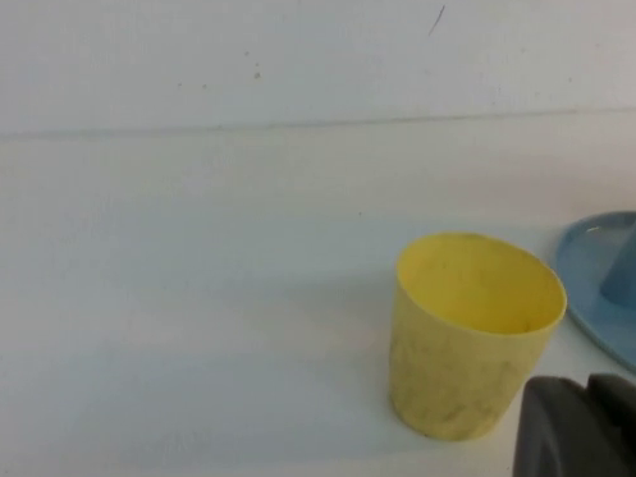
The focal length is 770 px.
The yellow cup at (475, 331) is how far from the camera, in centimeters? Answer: Approximately 34.0 cm.
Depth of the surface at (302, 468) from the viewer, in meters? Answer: Approximately 0.376 m.
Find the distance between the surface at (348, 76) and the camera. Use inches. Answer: Approximately 25.9 in.
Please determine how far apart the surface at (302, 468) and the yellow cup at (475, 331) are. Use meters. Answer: Approximately 0.110 m.
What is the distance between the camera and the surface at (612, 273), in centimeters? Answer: Approximately 50.5 cm.
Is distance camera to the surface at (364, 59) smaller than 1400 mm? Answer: Yes.
